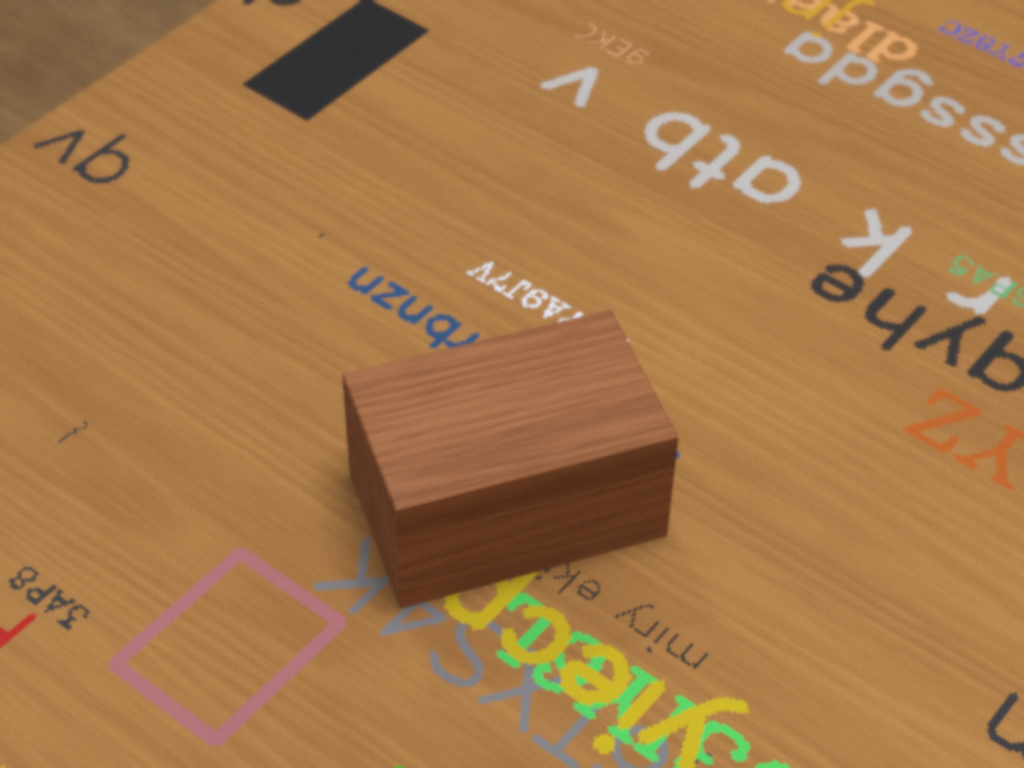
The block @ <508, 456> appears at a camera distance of 335 mm.
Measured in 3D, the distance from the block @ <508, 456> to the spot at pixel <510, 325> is 64 mm.
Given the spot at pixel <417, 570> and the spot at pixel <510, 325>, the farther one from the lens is the spot at pixel <510, 325>.
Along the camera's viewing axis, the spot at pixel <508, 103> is 441 mm out.
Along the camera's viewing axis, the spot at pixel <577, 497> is 342 mm out.
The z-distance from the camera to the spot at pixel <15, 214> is 415 mm.
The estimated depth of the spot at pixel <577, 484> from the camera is 339 mm.
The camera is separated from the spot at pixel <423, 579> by 344 mm.
